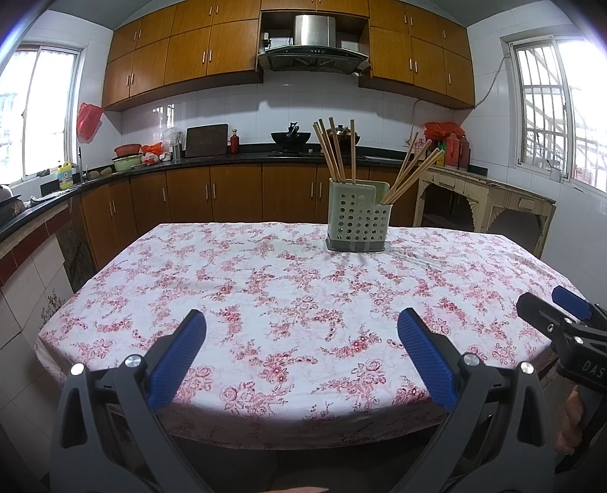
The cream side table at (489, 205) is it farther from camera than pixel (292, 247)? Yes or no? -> Yes
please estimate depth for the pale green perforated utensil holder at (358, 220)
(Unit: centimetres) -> 46.7 centimetres
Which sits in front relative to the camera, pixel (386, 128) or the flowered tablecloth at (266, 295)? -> The flowered tablecloth at (266, 295)
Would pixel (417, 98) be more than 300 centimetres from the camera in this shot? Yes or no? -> No
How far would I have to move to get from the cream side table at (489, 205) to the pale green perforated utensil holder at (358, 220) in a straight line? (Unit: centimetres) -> 90.4 centimetres
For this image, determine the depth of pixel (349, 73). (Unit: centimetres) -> 172.4 centimetres
